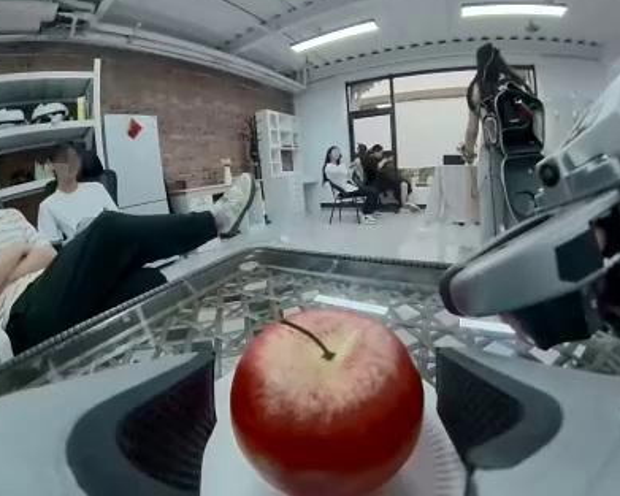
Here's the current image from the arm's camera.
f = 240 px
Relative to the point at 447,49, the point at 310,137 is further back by 6 ft.
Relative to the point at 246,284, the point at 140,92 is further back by 6 ft.
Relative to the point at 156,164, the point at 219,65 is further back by 3 ft.
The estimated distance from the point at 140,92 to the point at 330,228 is 10 ft.
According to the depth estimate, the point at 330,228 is 11 ft from the camera.
